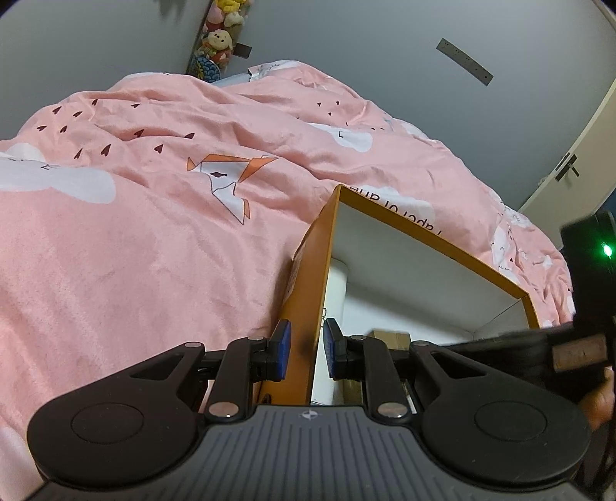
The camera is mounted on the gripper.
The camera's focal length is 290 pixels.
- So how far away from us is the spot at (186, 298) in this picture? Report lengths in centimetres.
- 19.8 centimeters
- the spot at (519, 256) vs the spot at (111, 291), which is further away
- the spot at (519, 256)
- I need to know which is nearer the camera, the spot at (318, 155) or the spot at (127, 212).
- the spot at (127, 212)
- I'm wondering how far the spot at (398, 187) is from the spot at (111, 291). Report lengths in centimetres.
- 43.7 centimeters
